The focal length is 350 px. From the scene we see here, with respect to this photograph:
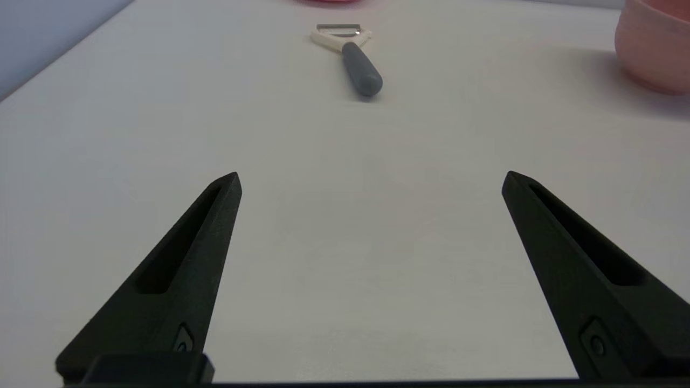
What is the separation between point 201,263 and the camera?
0.085 metres

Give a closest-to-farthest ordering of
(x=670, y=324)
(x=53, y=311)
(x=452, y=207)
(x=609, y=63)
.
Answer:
(x=670, y=324) < (x=53, y=311) < (x=452, y=207) < (x=609, y=63)

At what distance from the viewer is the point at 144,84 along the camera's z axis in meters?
0.314

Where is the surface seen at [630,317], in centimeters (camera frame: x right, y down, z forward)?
(5.5, 2.3, 6.8)

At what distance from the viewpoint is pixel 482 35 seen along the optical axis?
440mm

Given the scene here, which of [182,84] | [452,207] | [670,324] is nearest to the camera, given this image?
[670,324]

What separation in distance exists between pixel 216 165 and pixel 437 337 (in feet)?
0.609

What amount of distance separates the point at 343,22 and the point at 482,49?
17.3 cm

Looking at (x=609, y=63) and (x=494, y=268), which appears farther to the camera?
(x=609, y=63)

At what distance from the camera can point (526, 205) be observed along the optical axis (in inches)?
4.22

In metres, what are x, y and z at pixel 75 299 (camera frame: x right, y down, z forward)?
(-0.143, 0.053, 0.179)

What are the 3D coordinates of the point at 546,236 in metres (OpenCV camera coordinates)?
(0.055, 0.010, 0.096)

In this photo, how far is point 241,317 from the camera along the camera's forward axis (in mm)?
179

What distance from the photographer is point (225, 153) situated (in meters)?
0.259

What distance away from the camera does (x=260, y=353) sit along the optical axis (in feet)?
0.552

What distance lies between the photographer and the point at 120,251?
19.9cm

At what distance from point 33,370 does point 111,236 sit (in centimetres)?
7.4

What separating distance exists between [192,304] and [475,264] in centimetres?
17.3

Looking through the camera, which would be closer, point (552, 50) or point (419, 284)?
point (419, 284)

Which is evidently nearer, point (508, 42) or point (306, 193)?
point (306, 193)

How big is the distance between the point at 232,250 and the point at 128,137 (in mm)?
141

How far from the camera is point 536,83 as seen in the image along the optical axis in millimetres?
365

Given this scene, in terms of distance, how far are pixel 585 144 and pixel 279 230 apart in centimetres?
27.0
